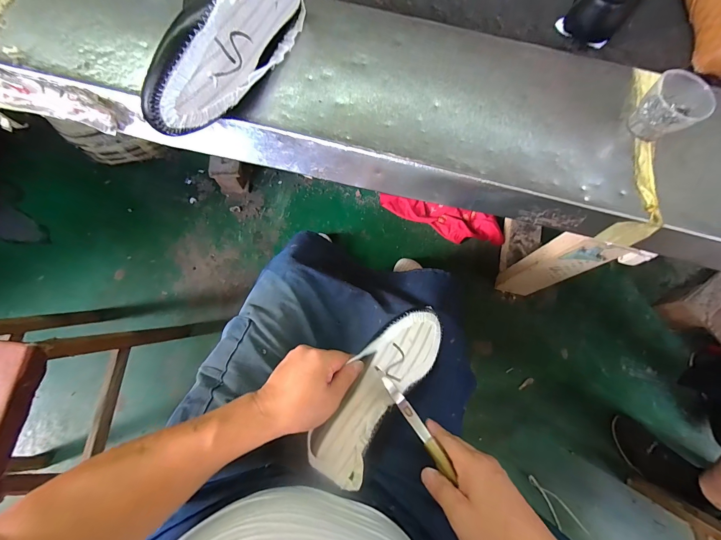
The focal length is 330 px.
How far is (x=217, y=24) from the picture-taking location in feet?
1.024

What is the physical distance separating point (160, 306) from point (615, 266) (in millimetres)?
1466

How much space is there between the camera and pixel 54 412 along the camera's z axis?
901mm

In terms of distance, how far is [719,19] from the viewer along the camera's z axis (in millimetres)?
462

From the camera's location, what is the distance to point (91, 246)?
1055mm

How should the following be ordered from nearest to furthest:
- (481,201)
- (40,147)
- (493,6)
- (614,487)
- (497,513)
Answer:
1. (497,513)
2. (481,201)
3. (493,6)
4. (614,487)
5. (40,147)

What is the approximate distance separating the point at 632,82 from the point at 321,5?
0.411m

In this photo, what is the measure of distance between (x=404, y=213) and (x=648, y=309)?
2.763 feet

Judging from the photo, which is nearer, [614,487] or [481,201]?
[481,201]

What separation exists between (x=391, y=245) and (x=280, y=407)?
80.9cm

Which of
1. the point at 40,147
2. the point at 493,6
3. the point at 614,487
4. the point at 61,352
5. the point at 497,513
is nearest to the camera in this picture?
the point at 497,513

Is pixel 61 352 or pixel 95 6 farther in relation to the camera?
pixel 61 352

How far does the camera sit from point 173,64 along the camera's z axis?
0.985 feet

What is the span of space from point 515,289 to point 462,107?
2.339 ft

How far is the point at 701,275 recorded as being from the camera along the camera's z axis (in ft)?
3.537

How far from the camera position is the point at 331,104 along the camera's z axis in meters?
0.395

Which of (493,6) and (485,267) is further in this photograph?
(485,267)

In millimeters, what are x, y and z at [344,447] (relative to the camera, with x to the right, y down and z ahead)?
(-18, 207, 380)

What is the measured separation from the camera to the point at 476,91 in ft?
1.331

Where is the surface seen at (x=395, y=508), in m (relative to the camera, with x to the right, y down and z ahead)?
(0.041, 0.278, 0.381)

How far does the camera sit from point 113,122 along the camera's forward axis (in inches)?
15.81

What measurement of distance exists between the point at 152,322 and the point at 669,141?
49.07 inches

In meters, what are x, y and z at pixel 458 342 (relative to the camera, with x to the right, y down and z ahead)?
(0.150, 0.111, 0.501)
